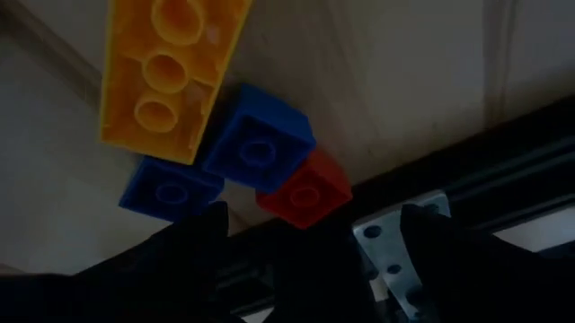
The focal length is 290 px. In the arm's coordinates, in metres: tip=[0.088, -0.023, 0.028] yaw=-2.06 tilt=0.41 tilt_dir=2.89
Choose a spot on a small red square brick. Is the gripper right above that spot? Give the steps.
Small red square brick: pixel (314, 192)
Spot straight below the gripper: (310, 175)
Error right in the image ≈ 0.003 m
Error up in the image ≈ -0.011 m
Image right, in the arm's axes = (cos(yaw), sin(yaw)) = (cos(-2.06), sin(-2.06)) = (-0.470, -0.883)
Image up, in the arm's axes = (-sin(yaw), cos(yaw)) = (0.883, -0.470)
Move = error right * image right + error up * image up = 0.003 * (-0.470, -0.883) + (-0.011) * (0.883, -0.470) = (-0.011, 0.003) m
Target = tip + move = (0.088, -0.023) + (-0.011, 0.003) = (0.077, -0.020) m
Length of the move = sqrt((-0.011)^2 + 0.003^2) = 0.011 m
Lined up (within 0.02 m)? 0.011 < 0.02, so yes
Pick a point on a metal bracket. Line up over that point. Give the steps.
Metal bracket: pixel (375, 229)
Spot straight below the gripper: (310, 175)
Error right in the image ≈ 0.038 m
Error up in the image ≈ -0.046 m
Image right, in the arm's axes = (cos(yaw), sin(yaw)) = (cos(-2.06), sin(-2.06)) = (-0.470, -0.883)
Image up, in the arm's axes = (-sin(yaw), cos(yaw)) = (0.883, -0.470)
Move = error right * image right + error up * image up = 0.038 * (-0.470, -0.883) + (-0.046) * (0.883, -0.470) = (-0.058, -0.012) m
Target = tip + move = (0.088, -0.023) + (-0.058, -0.012) = (0.030, -0.035) m
Length of the move = sqrt((-0.058)^2 + (-0.012)^2) = 0.059 m
Lined up before moving (within 0.02 m)? 0.059 >= 0.02, so no
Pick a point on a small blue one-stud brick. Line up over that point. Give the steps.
Small blue one-stud brick: pixel (264, 143)
Spot straight below the gripper: (310, 175)
Error right in the image ≈ -0.018 m
Error up in the image ≈ 0.020 m
Image right, in the arm's axes = (cos(yaw), sin(yaw)) = (cos(-2.06), sin(-2.06)) = (-0.470, -0.883)
Image up, in the arm's axes = (-sin(yaw), cos(yaw)) = (0.883, -0.470)
Move = error right * image right + error up * image up = -0.018 * (-0.470, -0.883) + 0.020 * (0.883, -0.470) = (0.026, 0.006) m
Target = tip + move = (0.088, -0.023) + (0.026, 0.006) = (0.114, -0.017) m
Length of the move = sqrt(0.026^2 + 0.006^2) = 0.027 m
Lined up before moving (within 0.02 m)? 0.027 >= 0.02, so no
